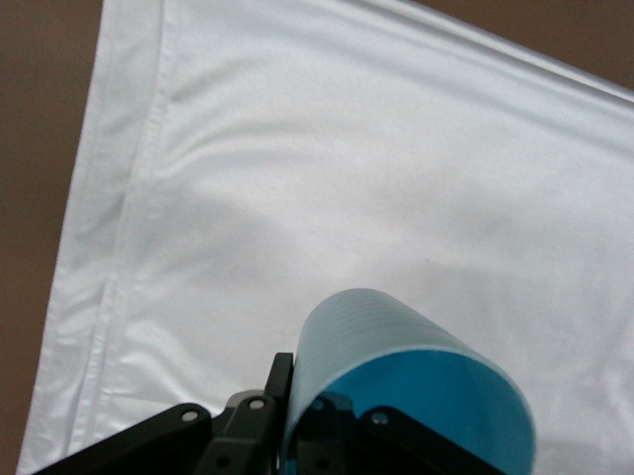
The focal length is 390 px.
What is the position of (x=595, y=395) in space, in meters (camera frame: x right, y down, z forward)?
(0.260, 0.145, 0.359)

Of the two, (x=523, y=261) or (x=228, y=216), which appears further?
(x=523, y=261)

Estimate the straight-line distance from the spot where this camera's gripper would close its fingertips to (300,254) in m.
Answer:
0.16

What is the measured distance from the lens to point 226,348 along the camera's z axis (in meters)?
0.33

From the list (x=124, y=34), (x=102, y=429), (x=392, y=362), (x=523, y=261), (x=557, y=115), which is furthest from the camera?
(x=102, y=429)

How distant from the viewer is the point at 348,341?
0.432 feet

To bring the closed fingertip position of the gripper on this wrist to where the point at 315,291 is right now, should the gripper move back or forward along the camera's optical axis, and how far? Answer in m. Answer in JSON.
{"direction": "forward", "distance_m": 0.157}

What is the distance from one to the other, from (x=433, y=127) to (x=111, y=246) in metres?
0.27

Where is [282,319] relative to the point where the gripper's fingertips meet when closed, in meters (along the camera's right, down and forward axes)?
(-0.021, 0.003, 0.162)

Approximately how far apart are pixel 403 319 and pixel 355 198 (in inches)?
6.16

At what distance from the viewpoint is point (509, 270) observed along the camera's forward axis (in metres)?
0.32

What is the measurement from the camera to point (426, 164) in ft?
0.97

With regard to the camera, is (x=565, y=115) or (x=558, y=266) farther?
(x=558, y=266)

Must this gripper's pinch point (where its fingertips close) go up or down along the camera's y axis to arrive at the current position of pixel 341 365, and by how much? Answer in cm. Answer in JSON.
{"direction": "up", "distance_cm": 2.4}

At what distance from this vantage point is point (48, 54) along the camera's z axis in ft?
0.88

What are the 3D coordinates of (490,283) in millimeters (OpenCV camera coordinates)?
(145, 36, 326)

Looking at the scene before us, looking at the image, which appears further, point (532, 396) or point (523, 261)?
point (532, 396)

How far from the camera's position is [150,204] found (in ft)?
0.97

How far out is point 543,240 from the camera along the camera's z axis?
1.043 feet

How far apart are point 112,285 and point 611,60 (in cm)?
42.3

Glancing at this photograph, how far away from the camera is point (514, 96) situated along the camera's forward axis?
0.940 ft

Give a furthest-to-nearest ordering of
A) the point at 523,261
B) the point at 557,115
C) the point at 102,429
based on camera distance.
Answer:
the point at 102,429 > the point at 523,261 > the point at 557,115

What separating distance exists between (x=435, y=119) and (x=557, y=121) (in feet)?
0.31

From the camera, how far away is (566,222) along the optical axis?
31.4 cm

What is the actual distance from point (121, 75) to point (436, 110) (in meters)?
0.23

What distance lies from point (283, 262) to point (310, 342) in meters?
0.16

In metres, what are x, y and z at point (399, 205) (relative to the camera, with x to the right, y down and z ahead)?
(0.063, -0.029, 0.305)
